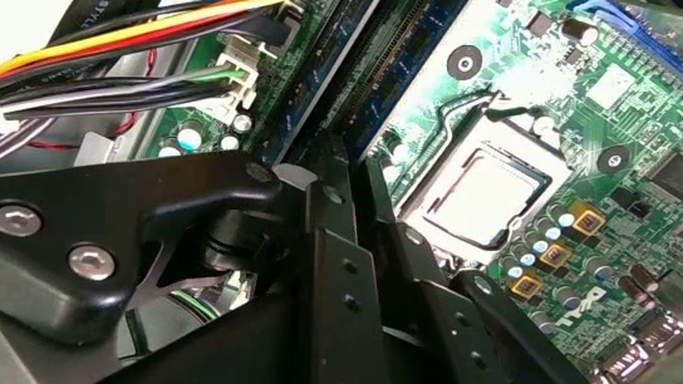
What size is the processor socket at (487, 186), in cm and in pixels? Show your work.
Real span ~ 5.5 cm
Edges: (442, 250), (527, 132)
Span in the image = sqrt((527 - 442)**2 + (250 - 132)**2) = 145 px
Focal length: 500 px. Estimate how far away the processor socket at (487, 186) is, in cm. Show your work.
Distance = focal length * real span / span in the image = 500 * 5.5 / 145 = 19.0 cm
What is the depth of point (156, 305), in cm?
22.3
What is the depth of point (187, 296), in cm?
20.8
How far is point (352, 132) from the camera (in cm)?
16.7
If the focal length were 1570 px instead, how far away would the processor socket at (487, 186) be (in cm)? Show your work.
Distance = focal length * real span / span in the image = 1570 * 5.5 / 145 = 59.6 cm
